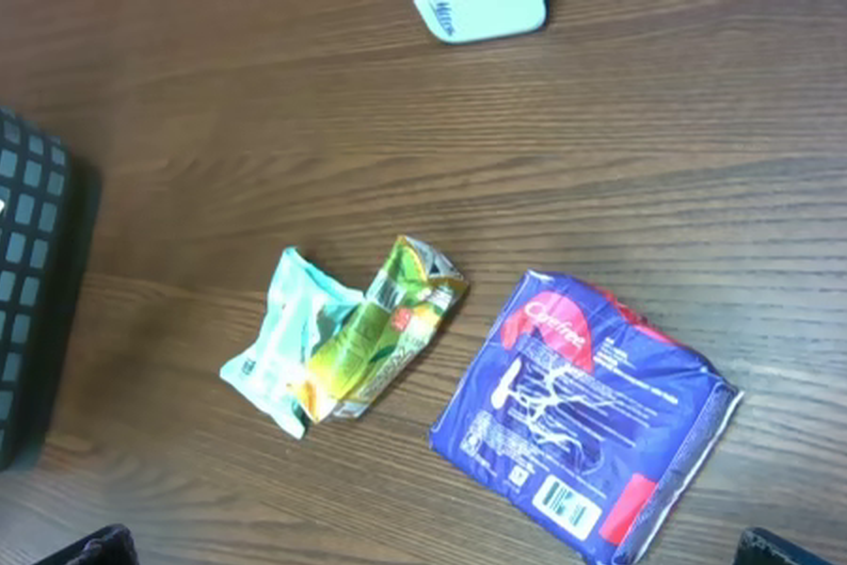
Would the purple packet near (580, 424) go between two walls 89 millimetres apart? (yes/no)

No.

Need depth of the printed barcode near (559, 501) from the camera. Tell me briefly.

About 317 millimetres.

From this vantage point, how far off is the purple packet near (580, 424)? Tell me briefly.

The purple packet near (580, 424) sits about 318 millimetres away.

